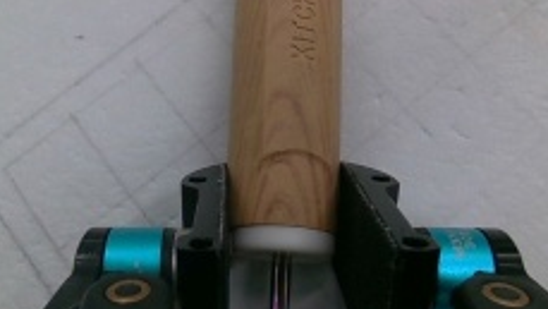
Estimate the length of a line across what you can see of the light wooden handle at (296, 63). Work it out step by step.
Real size: about 1.8 cm
Edges: (236, 60), (339, 66)
Size in pixels = sqrt((339 - 236)^2 + (66 - 60)^2) = 103 px
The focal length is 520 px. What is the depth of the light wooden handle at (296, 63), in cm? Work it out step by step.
Distance from the camera = focal length * real size / size in pixels = 520 * 1.8 / 103 = 9.1 cm
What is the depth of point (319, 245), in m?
0.085
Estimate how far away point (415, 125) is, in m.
0.113
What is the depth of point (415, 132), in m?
0.112
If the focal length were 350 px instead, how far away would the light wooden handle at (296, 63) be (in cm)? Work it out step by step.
Distance from the camera = focal length * real size / size in pixels = 350 * 1.8 / 103 = 6.1 cm
